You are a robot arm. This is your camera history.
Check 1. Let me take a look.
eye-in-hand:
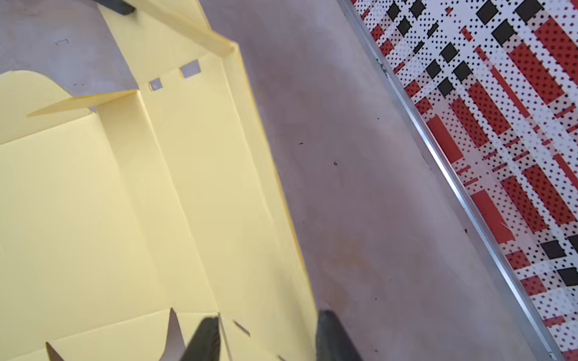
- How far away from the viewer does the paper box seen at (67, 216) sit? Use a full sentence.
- The camera sees the paper box seen at (67, 216) at a depth of 21.1 cm.
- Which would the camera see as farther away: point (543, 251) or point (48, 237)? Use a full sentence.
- Between point (543, 251) and point (48, 237), the object deeper in the scene is point (543, 251).
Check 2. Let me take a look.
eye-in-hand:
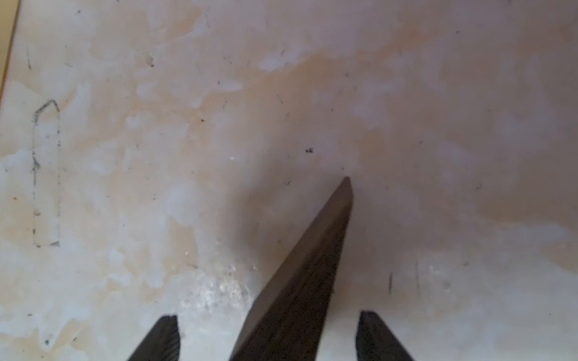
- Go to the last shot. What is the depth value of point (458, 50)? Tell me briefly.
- Point (458, 50) lies at roughly 10.4 cm from the camera.
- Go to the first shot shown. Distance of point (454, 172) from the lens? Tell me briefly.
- The camera sees point (454, 172) at a depth of 50.5 cm.
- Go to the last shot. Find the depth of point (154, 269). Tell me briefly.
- The depth at point (154, 269) is 13.1 cm.
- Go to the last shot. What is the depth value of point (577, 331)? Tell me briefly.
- The range from the camera to point (577, 331) is 11.6 cm.
